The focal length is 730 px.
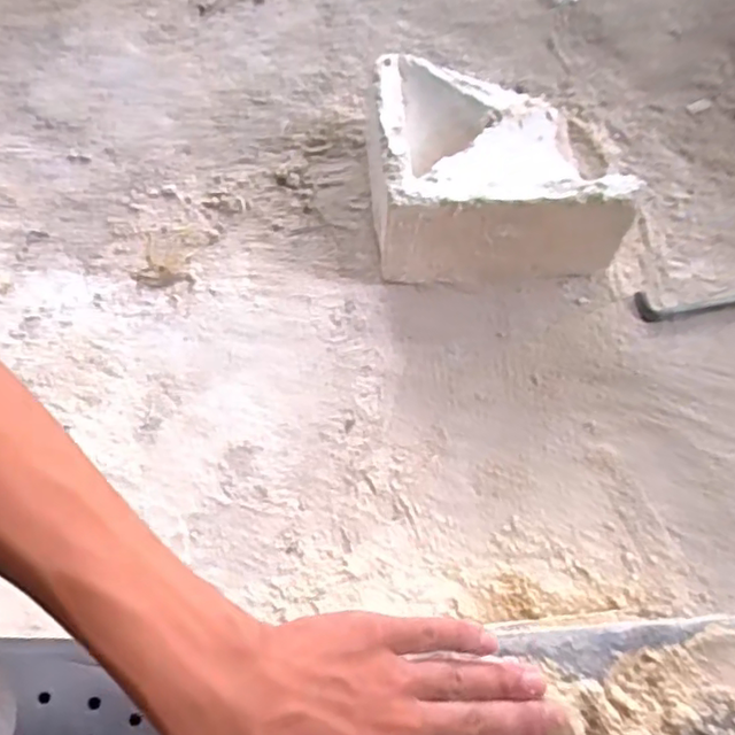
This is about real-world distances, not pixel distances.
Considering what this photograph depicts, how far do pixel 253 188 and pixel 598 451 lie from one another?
37.9cm

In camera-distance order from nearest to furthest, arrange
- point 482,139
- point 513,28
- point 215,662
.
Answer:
point 215,662 < point 482,139 < point 513,28

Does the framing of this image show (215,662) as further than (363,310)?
No

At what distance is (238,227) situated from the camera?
0.642 metres

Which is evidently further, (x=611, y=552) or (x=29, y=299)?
(x=29, y=299)

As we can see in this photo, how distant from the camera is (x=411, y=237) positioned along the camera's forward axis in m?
0.570

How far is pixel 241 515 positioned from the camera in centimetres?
52.8

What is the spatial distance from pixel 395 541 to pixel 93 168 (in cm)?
43.2

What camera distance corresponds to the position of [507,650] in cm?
37.7

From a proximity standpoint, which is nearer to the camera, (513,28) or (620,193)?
(620,193)

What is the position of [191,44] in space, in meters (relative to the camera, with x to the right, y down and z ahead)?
(-0.181, -0.332, 0.746)

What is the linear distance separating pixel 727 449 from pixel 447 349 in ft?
0.766

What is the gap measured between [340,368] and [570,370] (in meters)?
0.187

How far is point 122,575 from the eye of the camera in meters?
0.285

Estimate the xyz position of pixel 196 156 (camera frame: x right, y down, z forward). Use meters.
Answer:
(-0.159, -0.197, 0.678)

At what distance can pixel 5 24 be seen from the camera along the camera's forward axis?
737 mm

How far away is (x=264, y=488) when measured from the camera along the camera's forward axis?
537 mm

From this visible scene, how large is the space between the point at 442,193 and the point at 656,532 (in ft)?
0.985

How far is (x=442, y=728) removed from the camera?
33.6 centimetres

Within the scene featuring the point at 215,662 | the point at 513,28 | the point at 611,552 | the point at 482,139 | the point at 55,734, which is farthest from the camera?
the point at 513,28

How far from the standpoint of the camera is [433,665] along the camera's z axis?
35.3 centimetres

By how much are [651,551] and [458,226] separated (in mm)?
284

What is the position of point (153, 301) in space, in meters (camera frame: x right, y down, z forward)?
(-0.177, -0.054, 0.598)
